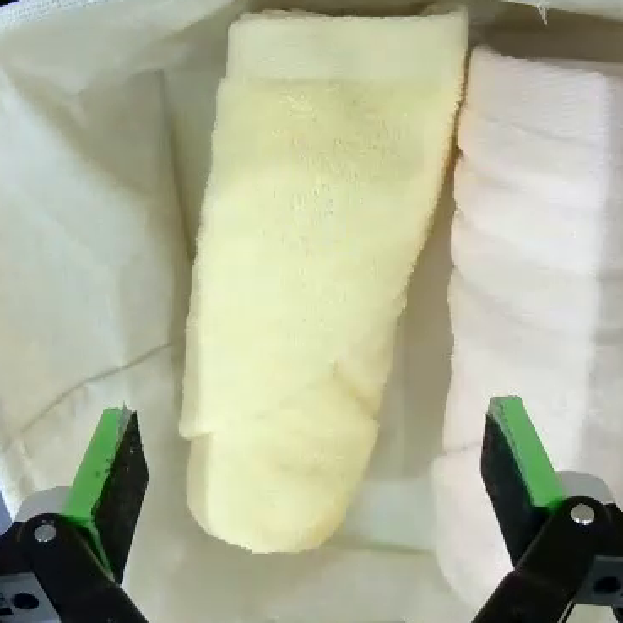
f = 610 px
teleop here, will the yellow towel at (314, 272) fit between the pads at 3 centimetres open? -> no
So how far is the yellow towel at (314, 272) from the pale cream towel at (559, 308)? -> About 7.9 centimetres, straight-line.
